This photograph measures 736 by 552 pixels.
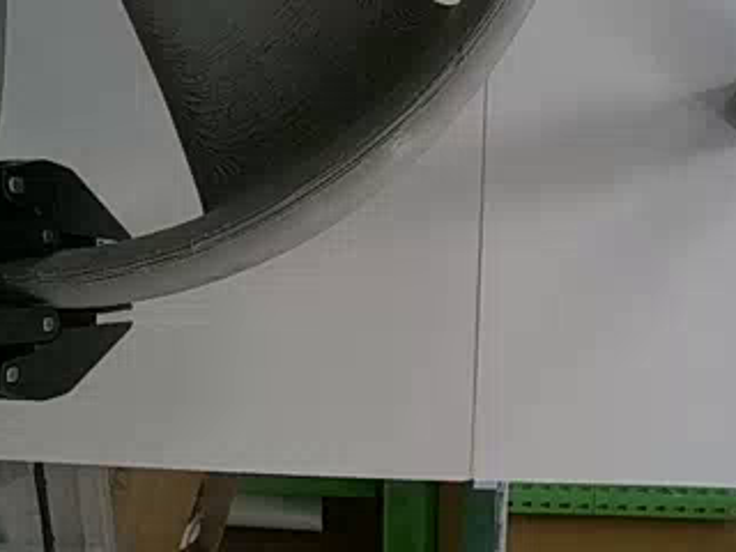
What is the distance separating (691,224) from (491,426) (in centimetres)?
21.6

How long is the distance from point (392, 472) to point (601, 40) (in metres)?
0.369

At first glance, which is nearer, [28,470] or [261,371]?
[261,371]

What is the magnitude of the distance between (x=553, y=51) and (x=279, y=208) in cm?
33.8

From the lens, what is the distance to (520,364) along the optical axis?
40.2 centimetres

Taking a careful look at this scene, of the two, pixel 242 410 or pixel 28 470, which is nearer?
pixel 242 410

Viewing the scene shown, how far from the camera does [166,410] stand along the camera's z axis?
0.405 metres

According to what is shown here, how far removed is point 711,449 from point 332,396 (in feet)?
1.006

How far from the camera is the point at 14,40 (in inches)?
14.49

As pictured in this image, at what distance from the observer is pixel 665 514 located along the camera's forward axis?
136.8 cm

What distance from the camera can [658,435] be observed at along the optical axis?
0.411 m

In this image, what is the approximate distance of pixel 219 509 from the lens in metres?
0.933

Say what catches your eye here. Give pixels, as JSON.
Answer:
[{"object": "gray spoked wheel", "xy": [302, 212]}]

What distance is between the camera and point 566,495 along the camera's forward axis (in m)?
1.367

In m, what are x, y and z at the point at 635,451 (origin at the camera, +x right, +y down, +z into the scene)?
(0.216, 0.142, 0.413)

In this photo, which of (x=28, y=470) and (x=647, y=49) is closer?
(x=647, y=49)

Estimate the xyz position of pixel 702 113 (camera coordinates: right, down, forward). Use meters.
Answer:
(0.242, -0.118, 0.377)

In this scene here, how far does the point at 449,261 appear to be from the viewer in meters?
0.390
